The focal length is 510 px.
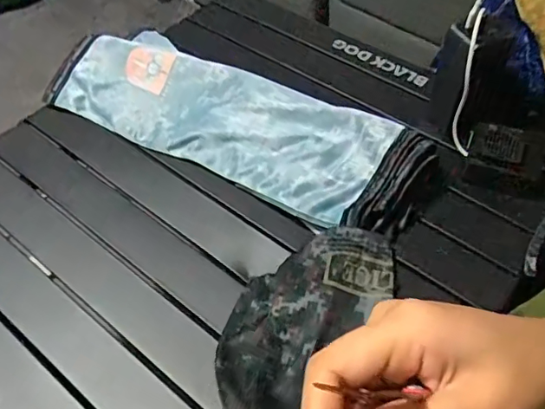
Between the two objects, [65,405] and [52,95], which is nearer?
[65,405]

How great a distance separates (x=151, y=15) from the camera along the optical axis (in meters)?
1.65

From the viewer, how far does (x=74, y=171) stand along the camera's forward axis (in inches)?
23.89

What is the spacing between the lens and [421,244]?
0.53 m

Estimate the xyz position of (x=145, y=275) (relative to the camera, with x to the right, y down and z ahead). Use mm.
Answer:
(-130, 73, 522)

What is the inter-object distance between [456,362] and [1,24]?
1778 mm

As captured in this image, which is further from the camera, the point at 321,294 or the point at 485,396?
the point at 321,294

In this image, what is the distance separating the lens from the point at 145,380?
1.432 feet

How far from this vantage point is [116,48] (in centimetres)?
69.5

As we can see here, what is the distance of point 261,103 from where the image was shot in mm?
617

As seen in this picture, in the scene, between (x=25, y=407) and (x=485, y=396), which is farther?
(x=25, y=407)

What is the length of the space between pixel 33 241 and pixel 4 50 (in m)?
1.33

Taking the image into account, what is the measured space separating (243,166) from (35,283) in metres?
0.25

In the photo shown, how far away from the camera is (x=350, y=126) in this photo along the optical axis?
588 mm

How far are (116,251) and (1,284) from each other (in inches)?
4.51

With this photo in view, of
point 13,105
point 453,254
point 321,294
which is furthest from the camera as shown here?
point 13,105

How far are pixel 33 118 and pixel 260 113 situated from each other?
297mm

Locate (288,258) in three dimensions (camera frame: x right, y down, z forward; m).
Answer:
(0.016, 0.055, 0.517)

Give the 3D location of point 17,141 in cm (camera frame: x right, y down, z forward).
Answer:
(-31.8, -7.8, 63.7)

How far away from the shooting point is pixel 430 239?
53.5 centimetres

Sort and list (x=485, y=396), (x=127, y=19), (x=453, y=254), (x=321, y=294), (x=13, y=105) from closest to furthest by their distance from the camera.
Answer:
(x=485, y=396) → (x=321, y=294) → (x=453, y=254) → (x=13, y=105) → (x=127, y=19)

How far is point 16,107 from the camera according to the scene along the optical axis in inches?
49.68

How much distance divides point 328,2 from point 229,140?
0.69 meters
